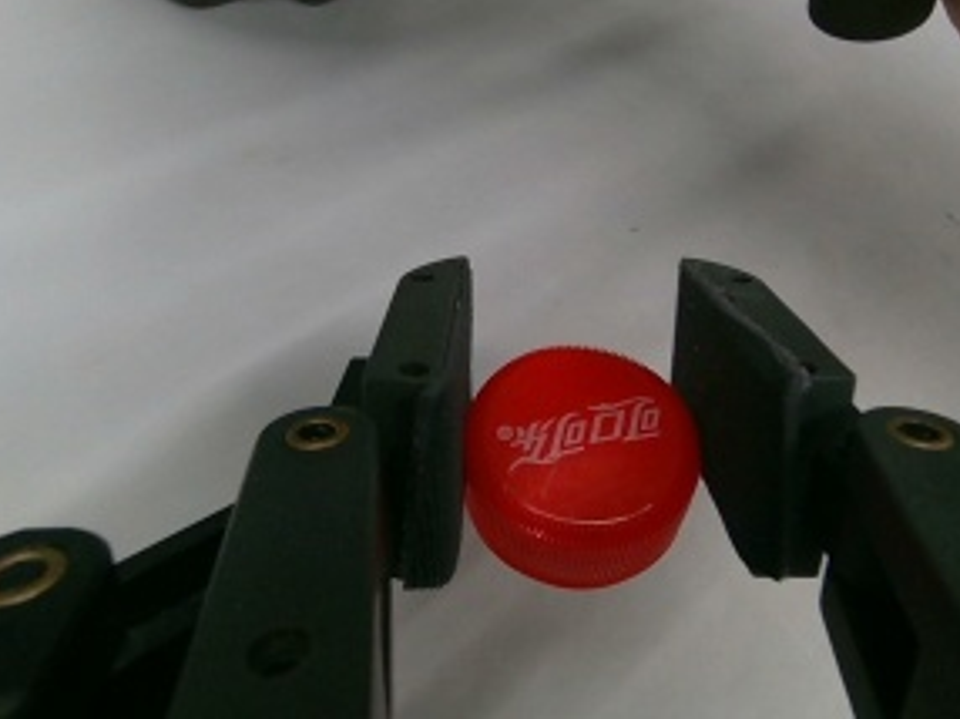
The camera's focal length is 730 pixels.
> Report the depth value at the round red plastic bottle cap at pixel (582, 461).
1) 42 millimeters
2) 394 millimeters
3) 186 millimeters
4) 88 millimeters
4) 88 millimeters
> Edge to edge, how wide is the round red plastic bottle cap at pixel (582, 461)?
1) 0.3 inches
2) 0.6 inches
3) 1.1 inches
3) 1.1 inches
